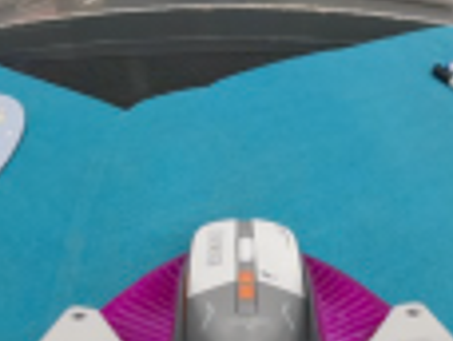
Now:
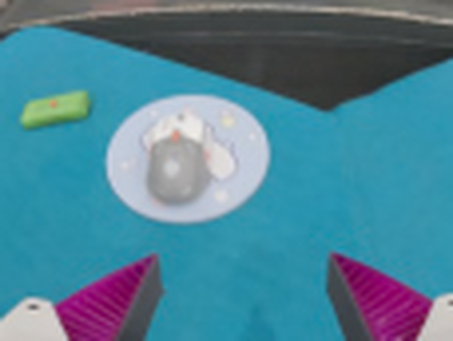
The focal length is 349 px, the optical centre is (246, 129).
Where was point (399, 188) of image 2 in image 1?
[170, 206]
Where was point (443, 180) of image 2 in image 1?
[265, 197]
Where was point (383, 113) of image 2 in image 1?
[199, 102]
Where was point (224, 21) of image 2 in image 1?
[83, 29]
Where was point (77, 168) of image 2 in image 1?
out of view
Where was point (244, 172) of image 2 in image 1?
out of view
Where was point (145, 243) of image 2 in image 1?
out of view
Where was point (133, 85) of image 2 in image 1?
out of view
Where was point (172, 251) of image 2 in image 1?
out of view
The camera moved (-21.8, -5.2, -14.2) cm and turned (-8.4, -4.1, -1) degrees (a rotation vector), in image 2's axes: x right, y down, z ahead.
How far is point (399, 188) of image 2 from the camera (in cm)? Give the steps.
Same point in image 1: (170, 206)
Lens distortion: too large to triangulate
Depth ≈ 38.3 cm
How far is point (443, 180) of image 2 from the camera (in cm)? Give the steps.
Same point in image 1: (265, 197)
Lens distortion: too large to triangulate
Depth ≈ 38.8 cm
